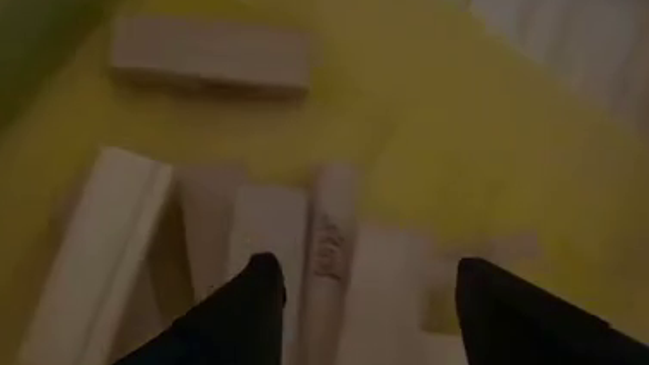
To be in line with the pale wooden block at (222,54), the fingertips should slide 51 millimeters left.
The remaining forward travel before the fingers are even with the pale wooden block at (222,54) is 123 millimeters.
In this camera frame, the fingers aim at the pale wooden block at (222,54) once they move up.
